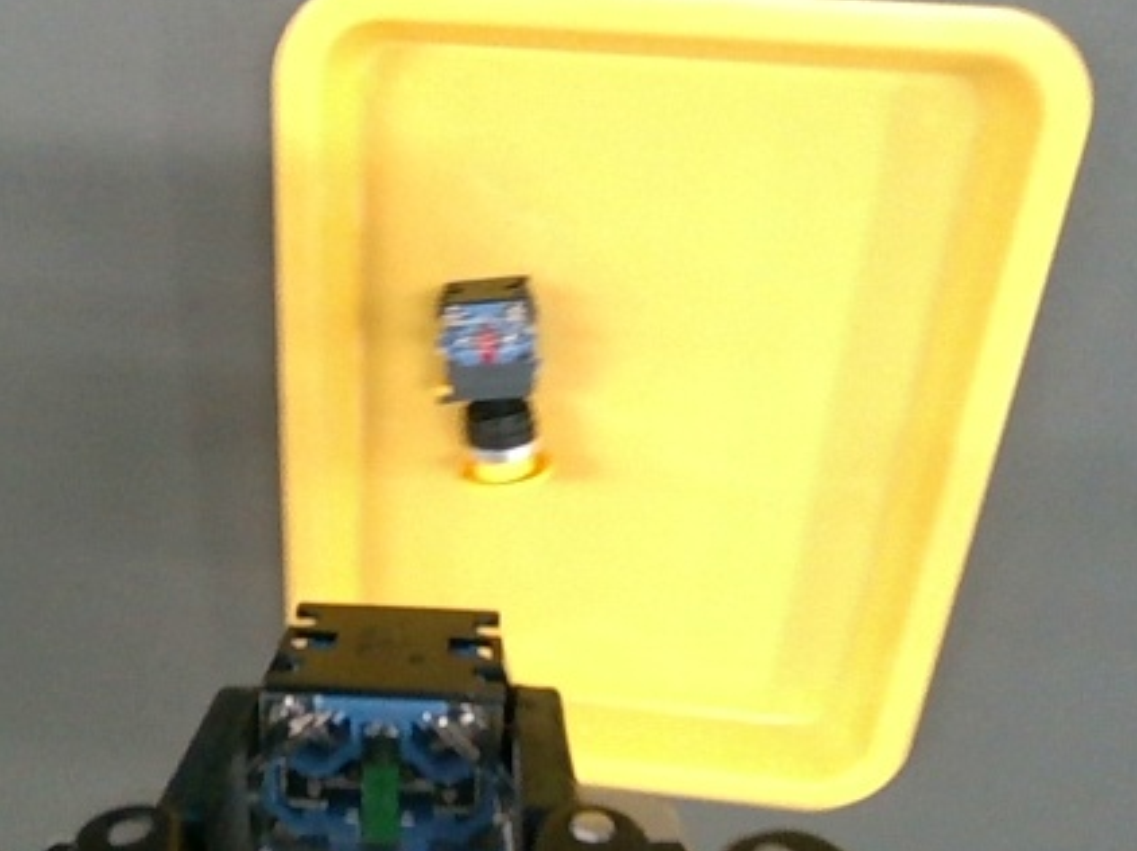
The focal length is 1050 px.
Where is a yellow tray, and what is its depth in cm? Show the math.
Pixel: (777, 208)
Edge pixels: (282, 372), (1003, 414)
Apparent size = √((1003 - 282)² + (414 - 372)²) = 722 px
Physical size ≈ 26.5 cm
Depth = focal length × physical size / apparent size = 1050 × 26.5 / 722 = 38.5 cm
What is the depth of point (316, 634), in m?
0.156
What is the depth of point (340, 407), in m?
0.421
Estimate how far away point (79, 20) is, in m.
0.387
